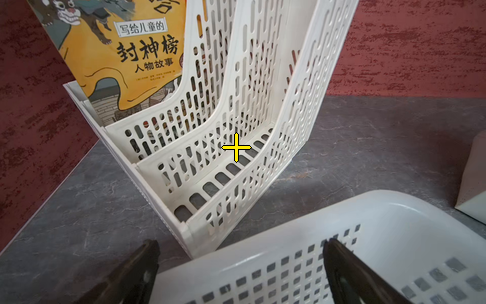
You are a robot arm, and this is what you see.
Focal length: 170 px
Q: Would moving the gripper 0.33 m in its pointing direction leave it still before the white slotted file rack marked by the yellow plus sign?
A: No
